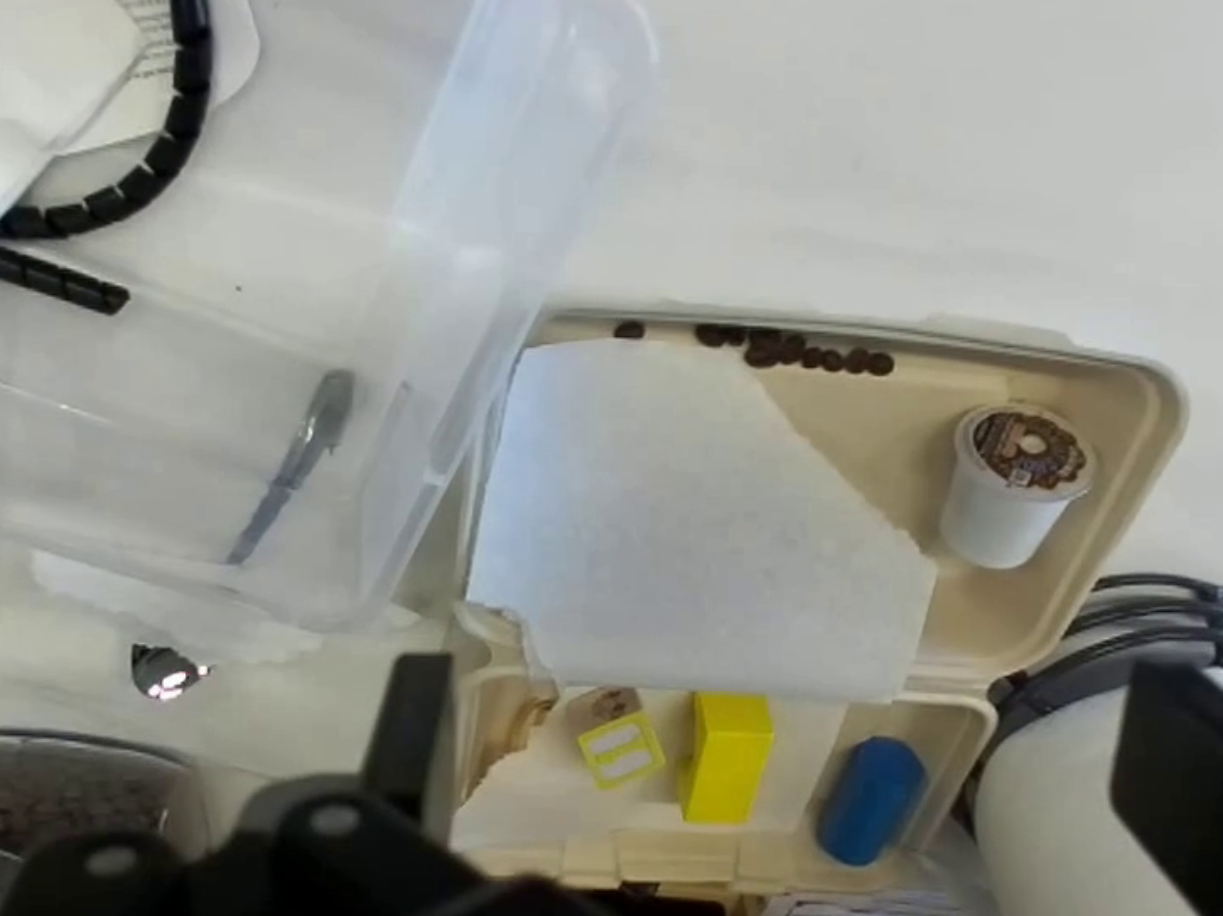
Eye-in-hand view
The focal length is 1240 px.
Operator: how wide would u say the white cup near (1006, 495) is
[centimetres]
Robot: 4.3 centimetres.
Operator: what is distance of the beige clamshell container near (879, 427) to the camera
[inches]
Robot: 18.2 inches.
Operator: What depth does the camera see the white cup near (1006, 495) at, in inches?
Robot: 17.2 inches.
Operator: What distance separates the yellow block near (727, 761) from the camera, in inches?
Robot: 20.6 inches.
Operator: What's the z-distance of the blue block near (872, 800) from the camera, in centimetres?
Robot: 55.7 centimetres.
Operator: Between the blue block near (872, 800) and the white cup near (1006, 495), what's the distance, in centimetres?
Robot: 17.8 centimetres.
